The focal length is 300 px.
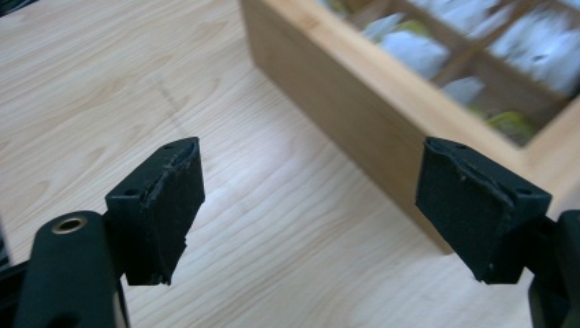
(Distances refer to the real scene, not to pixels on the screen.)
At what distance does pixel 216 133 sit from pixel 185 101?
48 mm

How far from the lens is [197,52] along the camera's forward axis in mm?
292

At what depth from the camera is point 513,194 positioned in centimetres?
6.7

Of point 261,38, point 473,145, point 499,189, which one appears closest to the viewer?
point 499,189

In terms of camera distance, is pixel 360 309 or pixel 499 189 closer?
pixel 499 189

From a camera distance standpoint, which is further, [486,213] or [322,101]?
[322,101]

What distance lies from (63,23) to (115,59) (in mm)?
95

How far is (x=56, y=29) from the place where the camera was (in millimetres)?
322

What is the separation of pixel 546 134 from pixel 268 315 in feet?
0.59

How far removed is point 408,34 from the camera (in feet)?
0.62

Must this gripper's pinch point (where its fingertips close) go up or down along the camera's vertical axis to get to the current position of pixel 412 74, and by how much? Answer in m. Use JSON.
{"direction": "up", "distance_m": 0.049}

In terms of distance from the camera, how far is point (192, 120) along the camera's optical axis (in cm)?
25.6

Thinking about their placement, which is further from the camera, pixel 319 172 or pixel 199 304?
pixel 319 172

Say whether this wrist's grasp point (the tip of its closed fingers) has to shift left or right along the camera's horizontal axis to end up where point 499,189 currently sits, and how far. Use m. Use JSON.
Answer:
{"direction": "right", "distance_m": 0.040}

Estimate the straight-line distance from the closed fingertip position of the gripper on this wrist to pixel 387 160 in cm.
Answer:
9.0

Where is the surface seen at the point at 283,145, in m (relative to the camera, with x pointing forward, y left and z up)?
(0.240, 0.005, 0.015)

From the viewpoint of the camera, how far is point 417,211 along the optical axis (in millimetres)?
193

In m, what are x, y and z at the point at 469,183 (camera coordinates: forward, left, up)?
(0.077, -0.047, -0.005)

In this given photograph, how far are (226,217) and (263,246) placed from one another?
1.38 inches

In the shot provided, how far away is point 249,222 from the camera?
21.5 centimetres

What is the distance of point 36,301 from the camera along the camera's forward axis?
0.159 ft

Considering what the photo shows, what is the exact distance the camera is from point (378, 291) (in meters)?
0.19

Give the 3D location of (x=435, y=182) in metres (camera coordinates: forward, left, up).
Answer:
(0.091, -0.045, -0.006)

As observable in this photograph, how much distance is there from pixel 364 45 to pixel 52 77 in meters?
0.30

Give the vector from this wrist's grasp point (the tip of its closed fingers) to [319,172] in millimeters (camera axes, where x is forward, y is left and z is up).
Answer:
(116, -12, -5)

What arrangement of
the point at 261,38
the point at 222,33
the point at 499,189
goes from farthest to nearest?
the point at 222,33
the point at 261,38
the point at 499,189

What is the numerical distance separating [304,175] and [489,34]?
14.9 cm
